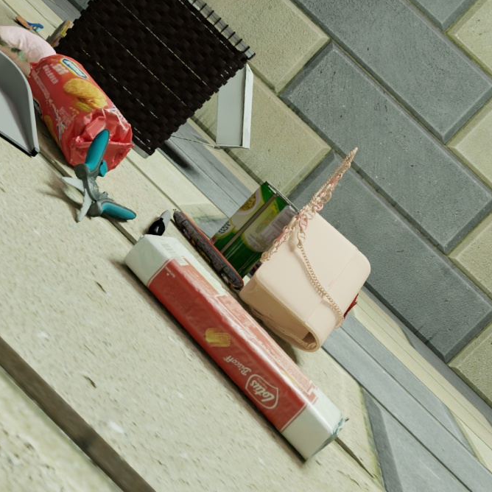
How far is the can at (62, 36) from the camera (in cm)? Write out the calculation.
Opposite edges: (47, 39), (100, 63)
True size ≈ 11.0 cm
Apparent size = √((100 - 47)² + (63 - 39)²) = 58 px
Focal length ≈ 680 px
Depth = focal length · true size / apparent size = 680 · 11.0 / 58 = 129.0 cm
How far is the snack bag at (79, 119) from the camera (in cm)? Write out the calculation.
Opposite edges: (39, 61), (116, 167)
True size ≈ 14.3 cm
Apparent size = √((116 - 39)² + (167 - 61)²) = 131 px
Depth = focal length · true size / apparent size = 680 · 14.3 / 131 = 74.2 cm
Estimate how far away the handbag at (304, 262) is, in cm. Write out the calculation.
Opposite edges: (357, 149), (238, 296)
True size ≈ 21.5 cm
Apparent size = √((357 - 238)² + (296 - 149)²) = 189 px
Depth = focal length · true size / apparent size = 680 · 21.5 / 189 = 77.4 cm
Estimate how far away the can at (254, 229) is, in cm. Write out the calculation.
Opposite edges: (287, 198), (230, 264)
True size ≈ 11.2 cm
Apparent size = √((287 - 230)² + (264 - 198)²) = 87 px
Depth = focal length · true size / apparent size = 680 · 11.2 / 87 = 87.5 cm
